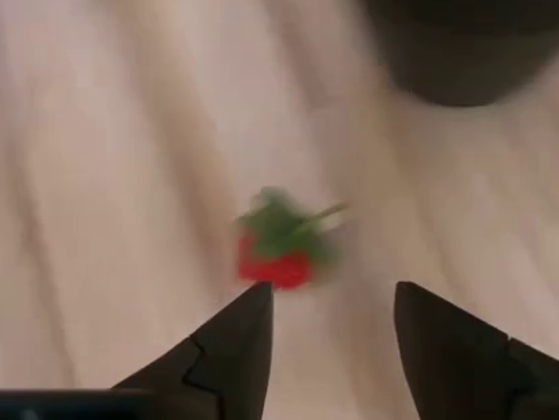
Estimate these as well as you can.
sideways move needed to align with the dark plant pot at (x=471, y=34)? I need it in m. Answer: right: 0.031m
In the wrist-mounted camera's picture, how far above or below the tool's aim does the dark plant pot at (x=471, y=34) appear? I need it in m. Answer: up: 0.062m
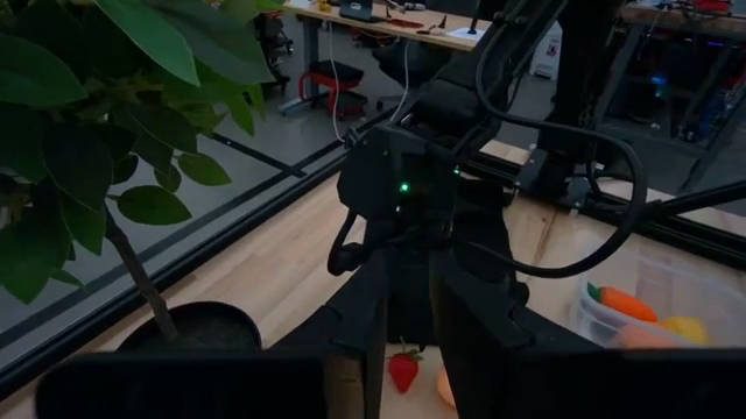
In the wrist-mounted camera's picture, how far above or below the tool's aim does the strawberry at (x=402, y=361) appear? I need it in m. Answer: down: 0.228m
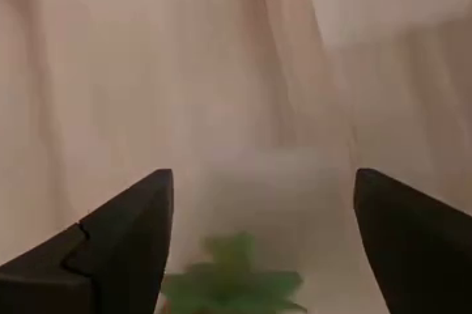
In the wrist-mounted camera's picture, how far above or below the tool's aim does the strawberry at (x=226, y=298) appear? I need it in m. Answer: down: 0.039m
